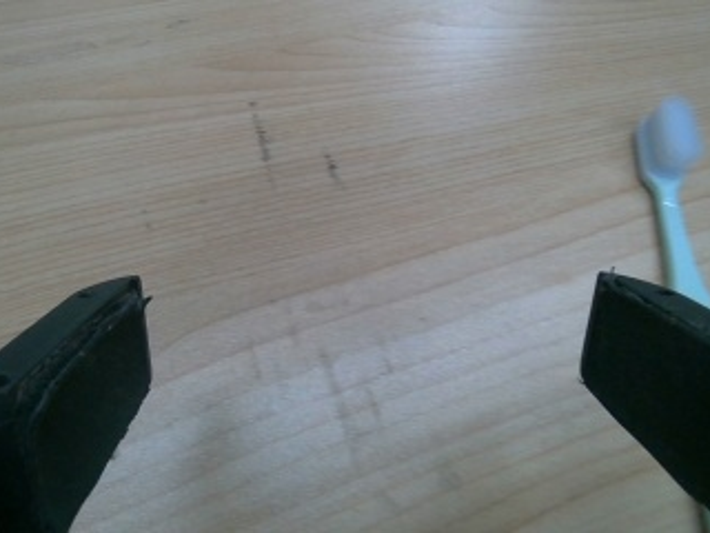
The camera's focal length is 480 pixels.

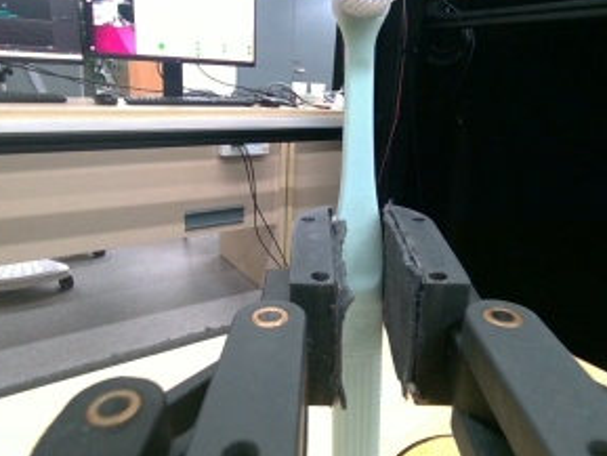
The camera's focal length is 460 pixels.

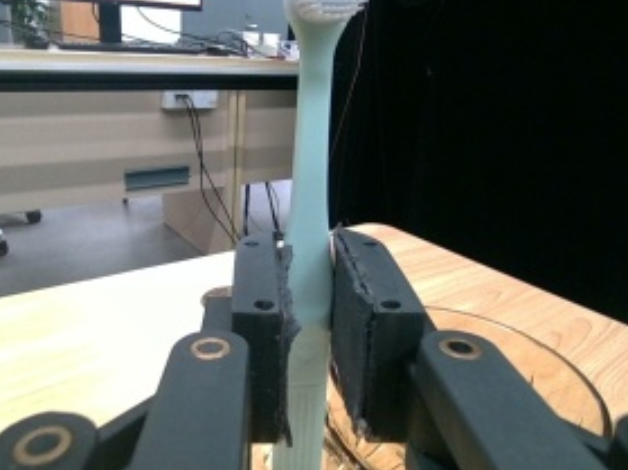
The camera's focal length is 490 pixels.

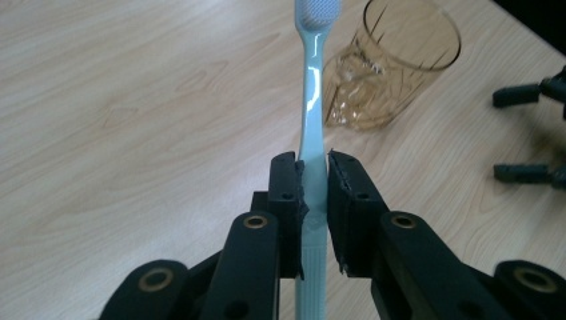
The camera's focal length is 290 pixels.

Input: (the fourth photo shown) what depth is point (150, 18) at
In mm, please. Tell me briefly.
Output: The distance from the camera to point (150, 18) is 299 mm.
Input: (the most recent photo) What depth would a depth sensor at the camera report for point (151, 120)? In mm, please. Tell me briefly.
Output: The estimated depth of point (151, 120) from the camera is 256 mm.
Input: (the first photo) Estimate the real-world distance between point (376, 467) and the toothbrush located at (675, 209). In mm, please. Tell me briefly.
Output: The distance from point (376, 467) to the toothbrush located at (675, 209) is 129 mm.
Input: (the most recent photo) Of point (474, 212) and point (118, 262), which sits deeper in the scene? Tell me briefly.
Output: For point (474, 212) versus point (118, 262), the deeper object is point (474, 212).
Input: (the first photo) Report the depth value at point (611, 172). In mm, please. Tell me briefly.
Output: Looking through the camera, point (611, 172) is about 174 mm away.
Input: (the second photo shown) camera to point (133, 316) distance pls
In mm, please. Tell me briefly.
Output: Along the camera's viewing axis, point (133, 316) is 1621 mm out.
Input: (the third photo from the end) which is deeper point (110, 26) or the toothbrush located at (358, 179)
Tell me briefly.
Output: Looking at point (110, 26) and the toothbrush located at (358, 179), the one further back is point (110, 26).
